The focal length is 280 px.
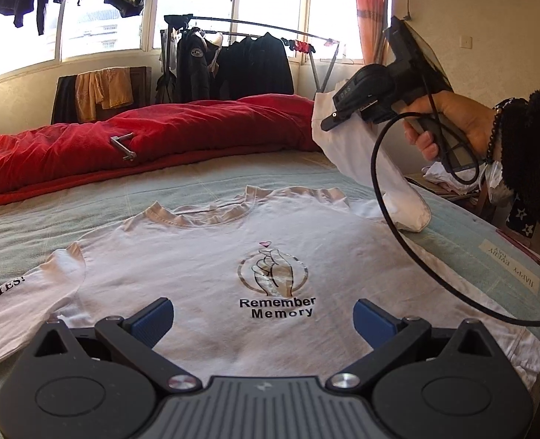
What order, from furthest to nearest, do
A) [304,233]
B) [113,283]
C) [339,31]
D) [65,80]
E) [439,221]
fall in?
[339,31] → [65,80] → [439,221] → [304,233] → [113,283]

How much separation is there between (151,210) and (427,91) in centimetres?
41.8

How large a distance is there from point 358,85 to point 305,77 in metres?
2.63

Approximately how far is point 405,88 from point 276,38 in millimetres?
1734

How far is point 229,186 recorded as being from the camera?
0.56 metres

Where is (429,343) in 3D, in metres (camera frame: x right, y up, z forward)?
(0.057, -0.043, 0.079)

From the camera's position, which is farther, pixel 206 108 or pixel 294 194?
pixel 206 108

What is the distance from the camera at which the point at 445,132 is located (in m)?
0.23

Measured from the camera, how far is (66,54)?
1.49 metres

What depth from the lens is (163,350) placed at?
19.7cm

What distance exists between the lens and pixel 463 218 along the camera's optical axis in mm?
543

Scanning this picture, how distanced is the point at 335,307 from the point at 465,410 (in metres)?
0.23

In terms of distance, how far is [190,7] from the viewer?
1855mm

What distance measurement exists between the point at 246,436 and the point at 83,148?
2.452ft

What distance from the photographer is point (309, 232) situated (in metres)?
0.39

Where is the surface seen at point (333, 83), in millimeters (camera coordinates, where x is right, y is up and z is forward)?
(578, 1242, 2256)

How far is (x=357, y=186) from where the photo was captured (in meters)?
0.64

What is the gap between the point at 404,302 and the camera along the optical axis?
0.27m

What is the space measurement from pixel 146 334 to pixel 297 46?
2.78m

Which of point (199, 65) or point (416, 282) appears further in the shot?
point (199, 65)

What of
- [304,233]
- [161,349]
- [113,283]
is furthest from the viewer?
[304,233]

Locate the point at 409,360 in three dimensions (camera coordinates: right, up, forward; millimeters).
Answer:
(44, -44, 71)

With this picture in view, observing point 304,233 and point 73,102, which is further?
point 73,102
